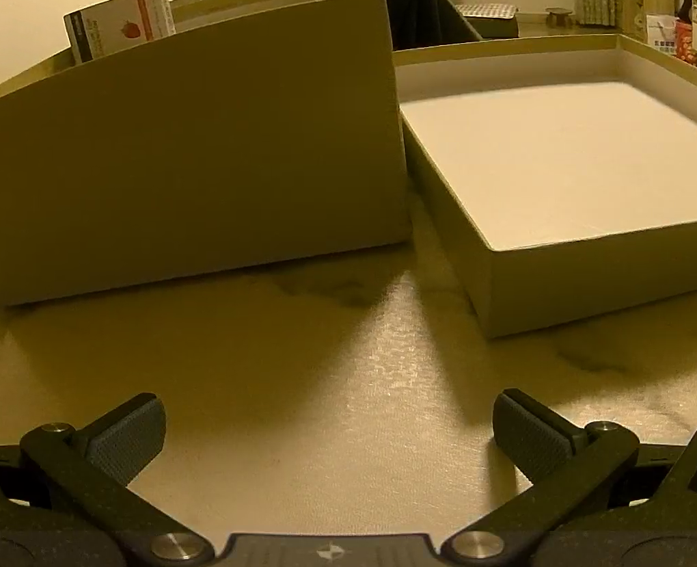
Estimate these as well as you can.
Between pixel (548, 301) and pixel (350, 222), how much farther out is the latter (millimetres)? Reply in plain English. Answer: Pixel (350, 222) sits deeper in the scene than pixel (548, 301), by 57 mm.
I'd like the distance from the camera to pixel (475, 349). Report lengths in millimetres. Reply in plain English. Answer: From where the picture was taken, pixel (475, 349) is about 187 mm away.
Depth of pixel (317, 144) from the viewer (millimetres)? Reply in plain English. Answer: The camera sees pixel (317, 144) at a depth of 208 mm.
In this picture, how far from the camera is pixel (430, 168) (millimetres)? Reply in plain English. Answer: The range from the camera to pixel (430, 168) is 222 mm.
